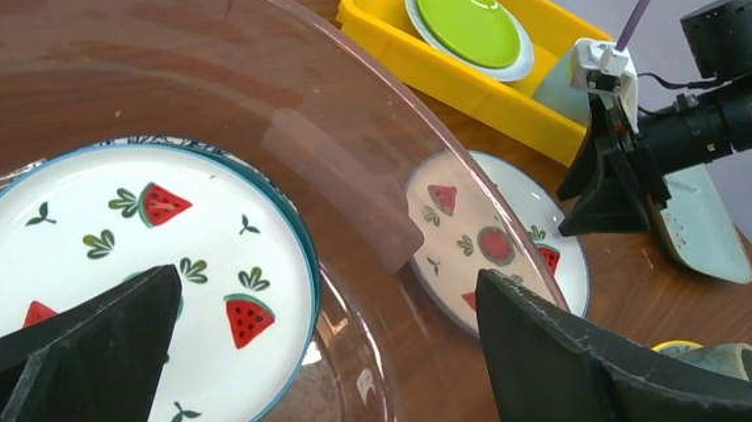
quick check: the plate near (104, 214) left or right of the tool tip
left
Determine the axial distance between the fingertips and the plate near (104, 214). I need it in metres. Just the number.
0.131
